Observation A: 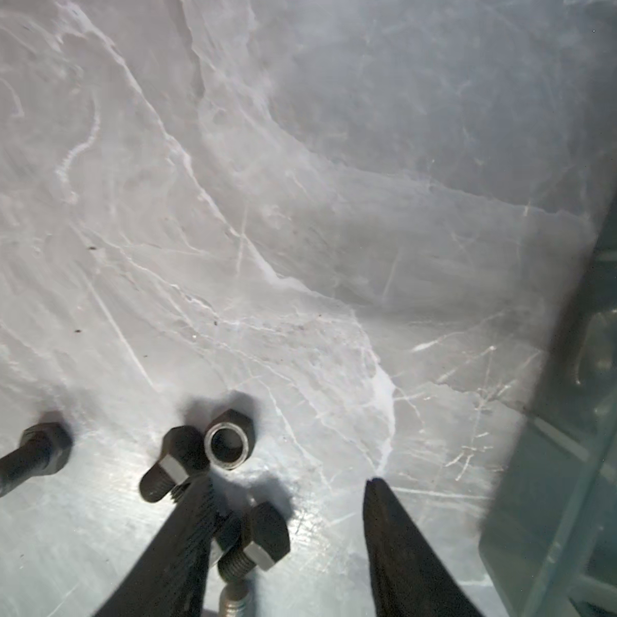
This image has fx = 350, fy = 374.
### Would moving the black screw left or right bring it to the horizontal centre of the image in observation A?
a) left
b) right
b)

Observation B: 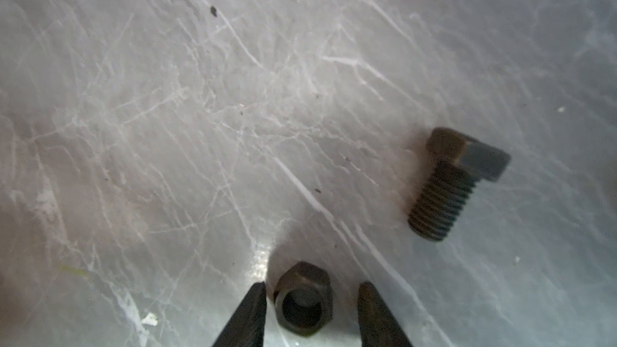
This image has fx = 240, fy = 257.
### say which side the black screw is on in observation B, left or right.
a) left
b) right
b)

